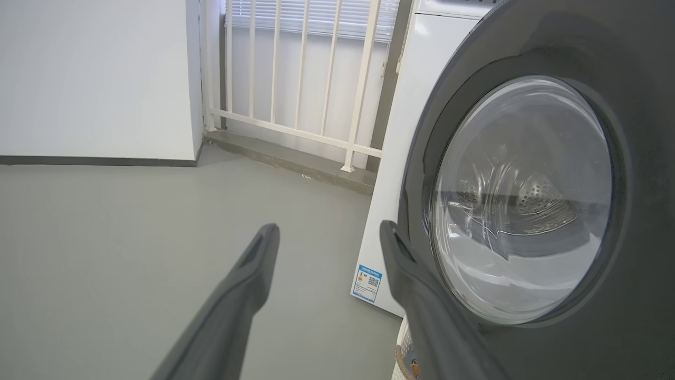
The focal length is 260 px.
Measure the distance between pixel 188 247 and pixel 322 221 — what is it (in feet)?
1.55

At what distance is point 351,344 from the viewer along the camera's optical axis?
0.59m

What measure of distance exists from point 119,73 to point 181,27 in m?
0.32

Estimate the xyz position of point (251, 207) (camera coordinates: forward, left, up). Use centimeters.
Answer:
(106.1, 34.0, -10.6)

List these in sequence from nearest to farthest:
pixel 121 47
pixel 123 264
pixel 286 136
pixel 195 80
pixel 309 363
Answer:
pixel 309 363
pixel 123 264
pixel 121 47
pixel 195 80
pixel 286 136

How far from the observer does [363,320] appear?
652 millimetres

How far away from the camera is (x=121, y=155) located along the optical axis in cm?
119.4

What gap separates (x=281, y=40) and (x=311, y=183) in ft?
2.43

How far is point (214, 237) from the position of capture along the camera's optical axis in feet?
2.82

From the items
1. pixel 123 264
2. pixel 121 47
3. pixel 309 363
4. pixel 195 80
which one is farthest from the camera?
pixel 195 80

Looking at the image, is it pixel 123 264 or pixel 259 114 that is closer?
pixel 123 264

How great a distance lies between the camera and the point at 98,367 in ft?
1.50

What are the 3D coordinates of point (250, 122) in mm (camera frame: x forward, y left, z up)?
(1549, 506, 347)

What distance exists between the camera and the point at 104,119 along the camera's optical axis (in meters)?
1.11

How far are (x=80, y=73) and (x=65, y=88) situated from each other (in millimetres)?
97

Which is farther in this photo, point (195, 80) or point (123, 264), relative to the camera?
point (195, 80)

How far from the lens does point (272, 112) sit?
1.45 m

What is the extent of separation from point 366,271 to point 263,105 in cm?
117.8

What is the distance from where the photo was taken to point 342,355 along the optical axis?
559mm

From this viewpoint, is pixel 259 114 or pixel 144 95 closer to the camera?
pixel 144 95

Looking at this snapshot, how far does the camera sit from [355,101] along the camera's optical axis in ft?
4.04

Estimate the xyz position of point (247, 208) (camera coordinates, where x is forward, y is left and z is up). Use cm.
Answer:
(105.1, 35.6, -10.9)

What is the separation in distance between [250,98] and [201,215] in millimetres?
801
